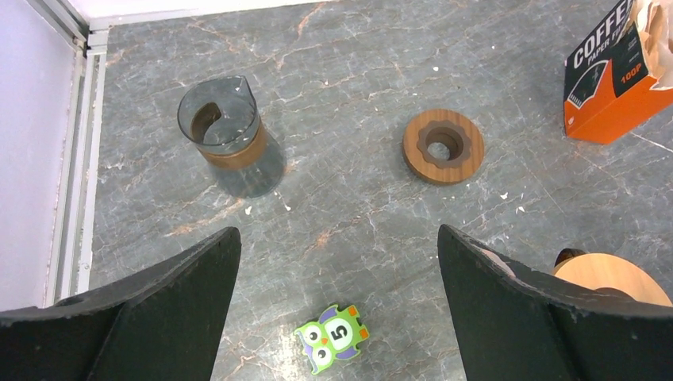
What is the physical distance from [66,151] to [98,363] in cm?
52.2

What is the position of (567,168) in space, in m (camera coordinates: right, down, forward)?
(0.290, -0.030, 0.439)

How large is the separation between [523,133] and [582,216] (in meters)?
0.126

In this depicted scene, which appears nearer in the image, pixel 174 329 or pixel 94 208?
pixel 174 329

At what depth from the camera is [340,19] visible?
51.6 centimetres

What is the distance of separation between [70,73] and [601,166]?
29.89 inches

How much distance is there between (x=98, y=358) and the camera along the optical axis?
0.062 m

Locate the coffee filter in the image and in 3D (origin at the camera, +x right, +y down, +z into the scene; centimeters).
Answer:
(655, 25), at (34.1, -18.1, 37.2)

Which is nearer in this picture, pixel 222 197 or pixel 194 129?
pixel 194 129

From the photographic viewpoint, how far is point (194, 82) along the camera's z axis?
474 millimetres

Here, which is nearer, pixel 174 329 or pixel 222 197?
pixel 174 329

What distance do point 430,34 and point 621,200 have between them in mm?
338

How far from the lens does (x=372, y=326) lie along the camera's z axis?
14.65 inches

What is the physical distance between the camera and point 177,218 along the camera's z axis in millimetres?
408

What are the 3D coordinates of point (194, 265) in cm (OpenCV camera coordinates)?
(-4.4, 2.2, 10.2)

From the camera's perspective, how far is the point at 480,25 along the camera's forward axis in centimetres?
51.8

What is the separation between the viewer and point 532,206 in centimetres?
42.1

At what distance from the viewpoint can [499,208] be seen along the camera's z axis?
1.378 ft
